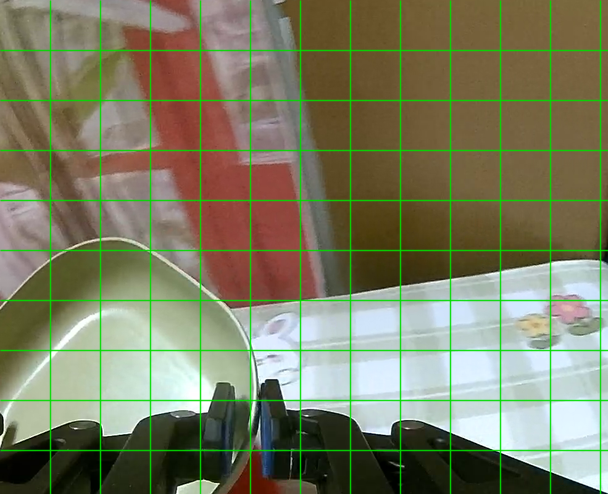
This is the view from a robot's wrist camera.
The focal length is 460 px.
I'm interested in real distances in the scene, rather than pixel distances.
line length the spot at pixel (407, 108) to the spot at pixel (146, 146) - 0.240 meters
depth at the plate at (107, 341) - 0.181 meters
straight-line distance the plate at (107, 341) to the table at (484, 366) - 0.270 meters
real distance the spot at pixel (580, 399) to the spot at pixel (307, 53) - 0.371 meters
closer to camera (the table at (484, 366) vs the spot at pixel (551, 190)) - The table at (484, 366)
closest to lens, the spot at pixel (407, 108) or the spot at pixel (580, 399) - The spot at pixel (580, 399)
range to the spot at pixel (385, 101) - 0.416 meters
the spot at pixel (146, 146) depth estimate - 0.378 meters
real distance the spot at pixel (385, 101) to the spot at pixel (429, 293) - 0.182 meters
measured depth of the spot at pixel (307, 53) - 0.407 meters
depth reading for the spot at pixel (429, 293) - 0.412 meters
